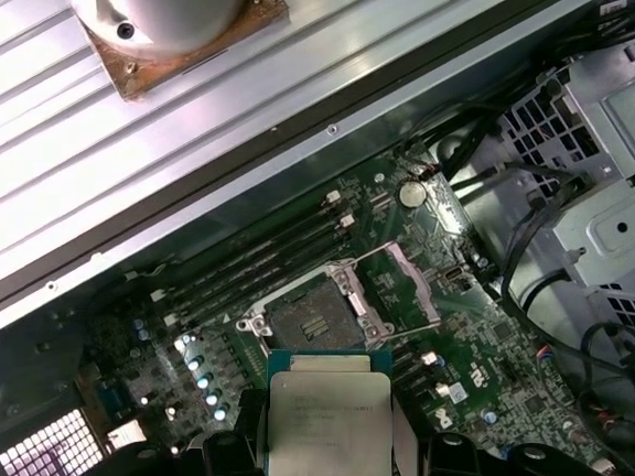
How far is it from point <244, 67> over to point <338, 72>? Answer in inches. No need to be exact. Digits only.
3
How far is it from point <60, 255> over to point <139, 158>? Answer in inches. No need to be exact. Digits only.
8
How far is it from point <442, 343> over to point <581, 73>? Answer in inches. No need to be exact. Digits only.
8
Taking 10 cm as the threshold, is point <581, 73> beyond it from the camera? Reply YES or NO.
YES
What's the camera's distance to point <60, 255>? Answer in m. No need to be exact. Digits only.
0.18
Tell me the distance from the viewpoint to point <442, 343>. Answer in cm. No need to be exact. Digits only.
33
